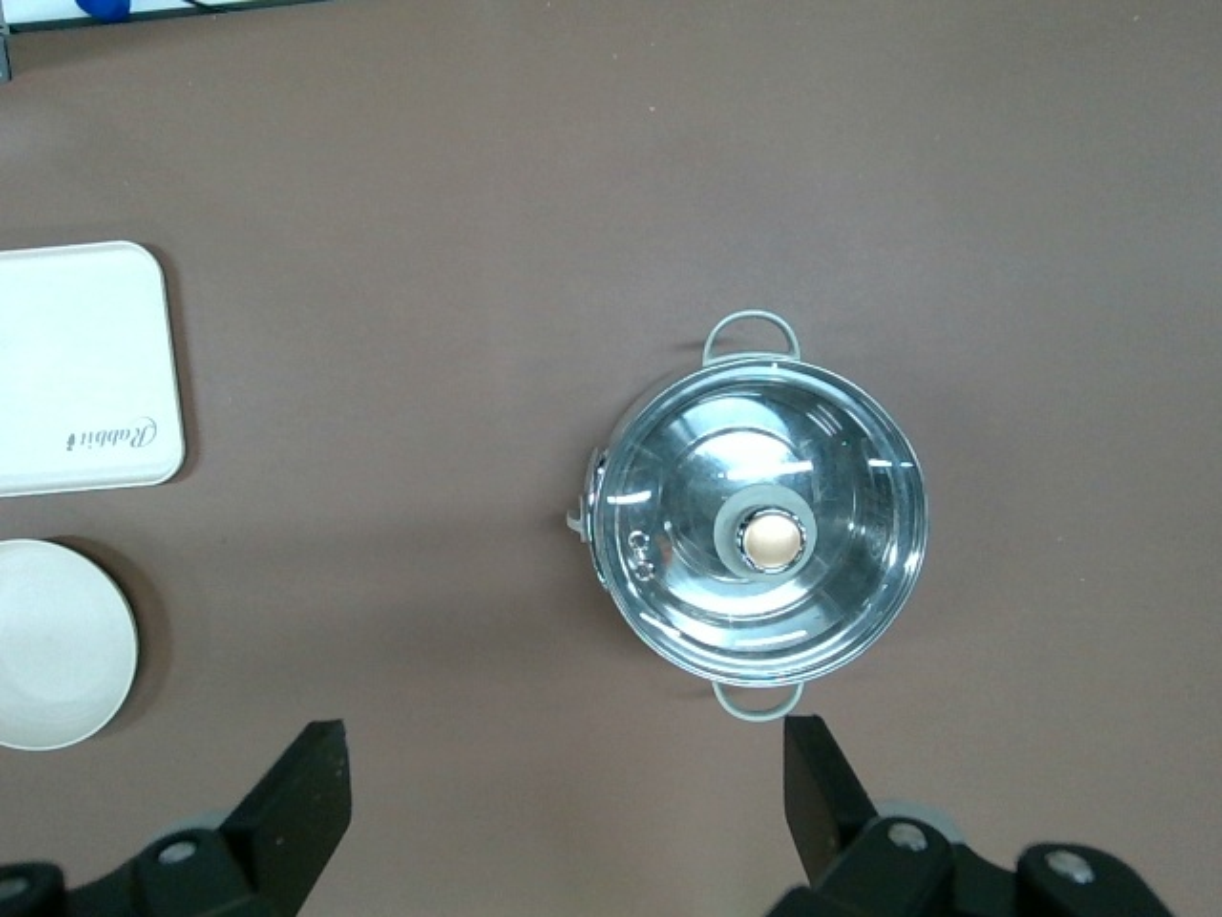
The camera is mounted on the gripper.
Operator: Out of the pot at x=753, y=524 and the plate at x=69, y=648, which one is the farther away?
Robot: the plate
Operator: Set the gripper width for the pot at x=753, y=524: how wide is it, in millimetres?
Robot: 247 millimetres
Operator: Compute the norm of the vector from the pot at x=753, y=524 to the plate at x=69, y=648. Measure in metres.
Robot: 0.654 metres
